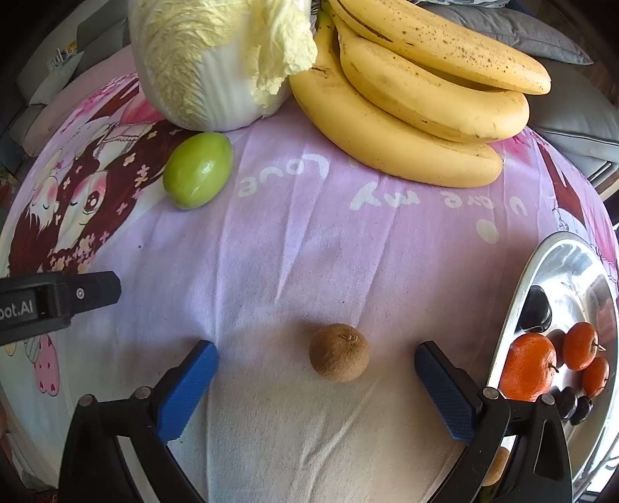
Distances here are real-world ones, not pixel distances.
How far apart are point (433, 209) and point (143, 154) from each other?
0.219 m

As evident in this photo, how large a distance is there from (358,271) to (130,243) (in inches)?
5.51

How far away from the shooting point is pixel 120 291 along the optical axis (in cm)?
10.6

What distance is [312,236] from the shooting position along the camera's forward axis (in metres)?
0.119

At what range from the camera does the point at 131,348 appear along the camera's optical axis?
10.0 cm

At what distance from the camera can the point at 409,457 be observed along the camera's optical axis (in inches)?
3.41

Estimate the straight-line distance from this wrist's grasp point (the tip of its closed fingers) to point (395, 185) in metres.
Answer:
0.102

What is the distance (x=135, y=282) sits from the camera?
0.111 m

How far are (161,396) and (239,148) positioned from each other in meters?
0.146

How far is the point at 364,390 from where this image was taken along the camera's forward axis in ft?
0.324

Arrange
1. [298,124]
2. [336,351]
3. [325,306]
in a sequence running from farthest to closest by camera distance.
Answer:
[298,124]
[325,306]
[336,351]

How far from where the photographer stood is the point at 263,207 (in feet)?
0.405

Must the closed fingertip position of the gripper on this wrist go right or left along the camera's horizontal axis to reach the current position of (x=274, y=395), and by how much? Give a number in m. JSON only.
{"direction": "left", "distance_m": 0.019}

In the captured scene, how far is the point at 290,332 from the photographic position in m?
0.106

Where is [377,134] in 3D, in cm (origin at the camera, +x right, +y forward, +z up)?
(3.6, 11.3, 7.7)

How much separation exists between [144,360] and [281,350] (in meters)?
0.079

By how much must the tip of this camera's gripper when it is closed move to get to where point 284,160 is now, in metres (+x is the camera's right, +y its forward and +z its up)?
(-0.019, 0.003, 0.104)

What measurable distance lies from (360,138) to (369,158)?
14 mm

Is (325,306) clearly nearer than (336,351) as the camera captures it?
No

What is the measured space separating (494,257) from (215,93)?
0.190 metres

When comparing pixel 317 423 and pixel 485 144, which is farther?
pixel 485 144

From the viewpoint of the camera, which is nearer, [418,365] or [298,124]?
[418,365]

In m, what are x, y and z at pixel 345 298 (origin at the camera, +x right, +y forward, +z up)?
(0.015, 0.111, -0.012)

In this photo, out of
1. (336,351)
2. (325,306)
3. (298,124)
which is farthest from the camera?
(298,124)

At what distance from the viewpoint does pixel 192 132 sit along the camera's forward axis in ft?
0.473

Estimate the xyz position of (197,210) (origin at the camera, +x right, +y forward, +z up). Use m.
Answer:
(-0.068, 0.124, 0.037)

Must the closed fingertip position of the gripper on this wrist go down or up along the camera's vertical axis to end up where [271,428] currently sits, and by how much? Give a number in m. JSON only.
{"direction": "down", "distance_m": 0.036}
